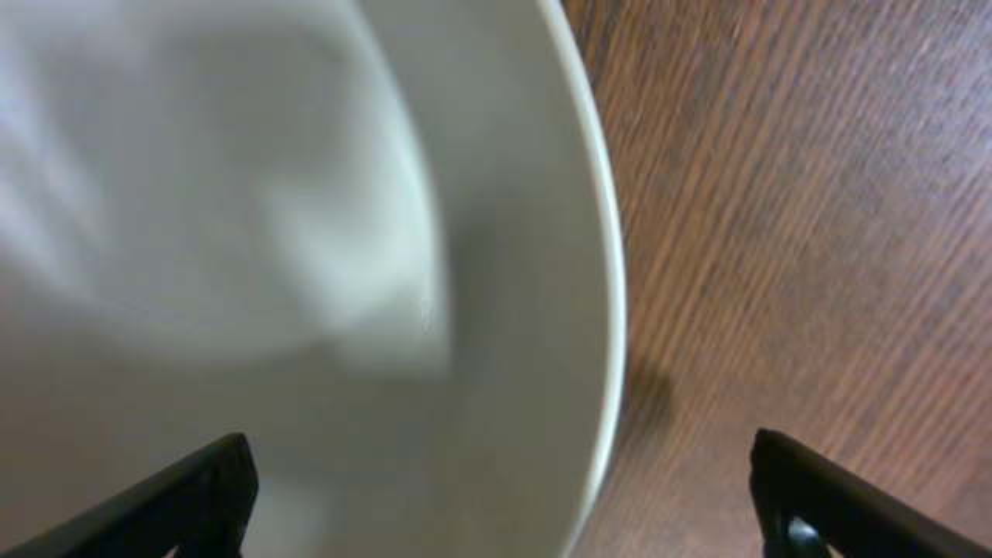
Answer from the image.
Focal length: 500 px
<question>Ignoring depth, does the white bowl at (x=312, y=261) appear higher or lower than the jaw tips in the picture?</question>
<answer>higher</answer>
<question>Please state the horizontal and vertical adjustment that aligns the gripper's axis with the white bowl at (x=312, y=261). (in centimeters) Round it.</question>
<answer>5 to the left, 2 up</answer>
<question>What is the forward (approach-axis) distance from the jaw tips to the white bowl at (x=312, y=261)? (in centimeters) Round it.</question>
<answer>5</answer>
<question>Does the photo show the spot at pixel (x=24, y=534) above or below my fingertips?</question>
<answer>below</answer>
